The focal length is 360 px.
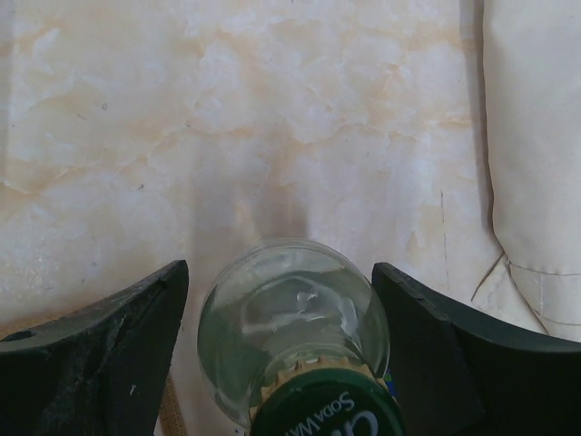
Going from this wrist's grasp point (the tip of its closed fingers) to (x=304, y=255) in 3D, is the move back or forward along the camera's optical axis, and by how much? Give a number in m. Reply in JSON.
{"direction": "back", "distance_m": 0.030}

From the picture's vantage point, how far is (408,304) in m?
0.11

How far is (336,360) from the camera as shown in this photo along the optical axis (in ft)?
0.27

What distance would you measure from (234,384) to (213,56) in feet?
0.62

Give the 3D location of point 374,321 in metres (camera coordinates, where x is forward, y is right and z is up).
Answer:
(0.117, 0.028, -0.033)

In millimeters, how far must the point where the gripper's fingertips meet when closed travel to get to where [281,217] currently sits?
79

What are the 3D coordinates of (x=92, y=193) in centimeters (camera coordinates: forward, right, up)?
(21.1, -11.8, 1.6)

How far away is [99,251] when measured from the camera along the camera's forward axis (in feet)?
0.70

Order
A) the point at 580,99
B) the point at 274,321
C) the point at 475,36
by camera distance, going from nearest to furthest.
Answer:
the point at 274,321 < the point at 580,99 < the point at 475,36

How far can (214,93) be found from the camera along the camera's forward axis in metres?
0.22

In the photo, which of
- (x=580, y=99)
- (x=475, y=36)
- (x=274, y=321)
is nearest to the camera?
(x=274, y=321)

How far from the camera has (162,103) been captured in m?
0.21

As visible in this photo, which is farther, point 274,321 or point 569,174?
point 569,174

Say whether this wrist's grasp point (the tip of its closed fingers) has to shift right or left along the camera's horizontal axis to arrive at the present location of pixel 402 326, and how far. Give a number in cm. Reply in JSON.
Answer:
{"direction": "right", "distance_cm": 3.9}

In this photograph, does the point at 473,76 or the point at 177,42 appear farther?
the point at 473,76

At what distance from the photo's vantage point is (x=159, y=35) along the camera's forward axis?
21.1cm

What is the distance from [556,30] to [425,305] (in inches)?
8.03

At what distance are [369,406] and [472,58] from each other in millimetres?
242

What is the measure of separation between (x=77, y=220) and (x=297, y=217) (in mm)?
132

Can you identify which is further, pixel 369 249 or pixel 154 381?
pixel 369 249

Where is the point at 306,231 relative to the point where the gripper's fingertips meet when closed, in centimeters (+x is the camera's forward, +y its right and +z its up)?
(7.8, 1.4, 1.4)

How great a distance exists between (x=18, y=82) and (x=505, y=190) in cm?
29.9

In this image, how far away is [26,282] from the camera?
0.21m

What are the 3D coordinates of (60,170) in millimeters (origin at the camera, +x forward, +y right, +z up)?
(208, -136, 30)

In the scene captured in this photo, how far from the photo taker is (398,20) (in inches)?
8.99

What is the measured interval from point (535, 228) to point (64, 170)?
28.5cm

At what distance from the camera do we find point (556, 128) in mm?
203
